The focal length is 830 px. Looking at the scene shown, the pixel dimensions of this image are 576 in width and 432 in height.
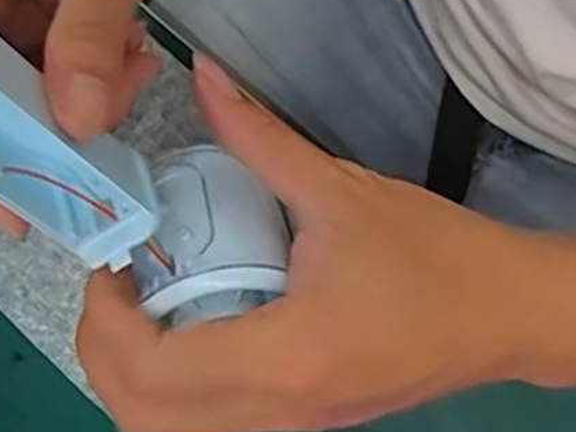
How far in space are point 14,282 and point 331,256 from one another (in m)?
0.162

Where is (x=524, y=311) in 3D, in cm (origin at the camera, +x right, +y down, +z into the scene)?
(6.9, 2.8, 24.7)

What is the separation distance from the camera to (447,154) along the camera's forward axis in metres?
0.463

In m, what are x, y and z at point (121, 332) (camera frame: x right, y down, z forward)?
(-0.046, 0.032, 0.230)

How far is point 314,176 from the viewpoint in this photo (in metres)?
0.249

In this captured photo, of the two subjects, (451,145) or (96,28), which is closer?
(96,28)

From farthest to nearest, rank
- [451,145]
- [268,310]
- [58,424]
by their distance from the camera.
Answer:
[451,145], [58,424], [268,310]

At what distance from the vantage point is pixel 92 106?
208mm

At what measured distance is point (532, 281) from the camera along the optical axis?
0.247 m

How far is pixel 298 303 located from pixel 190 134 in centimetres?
12.9

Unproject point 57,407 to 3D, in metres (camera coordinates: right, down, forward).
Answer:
(-0.094, 0.077, 0.340)

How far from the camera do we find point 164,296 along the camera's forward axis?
23.8 centimetres

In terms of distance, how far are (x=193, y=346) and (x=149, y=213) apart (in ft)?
0.129

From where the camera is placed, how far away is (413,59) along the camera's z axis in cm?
49.0

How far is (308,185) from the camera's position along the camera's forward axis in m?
0.248

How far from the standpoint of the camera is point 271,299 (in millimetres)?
243

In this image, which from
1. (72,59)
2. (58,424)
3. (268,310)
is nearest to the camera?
(72,59)

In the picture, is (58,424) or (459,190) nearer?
(58,424)

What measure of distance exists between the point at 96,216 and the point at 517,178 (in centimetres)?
30.8

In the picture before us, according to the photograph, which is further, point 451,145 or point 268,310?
point 451,145

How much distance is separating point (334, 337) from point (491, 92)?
0.234 metres

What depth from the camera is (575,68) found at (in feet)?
1.186

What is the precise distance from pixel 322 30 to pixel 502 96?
0.126m
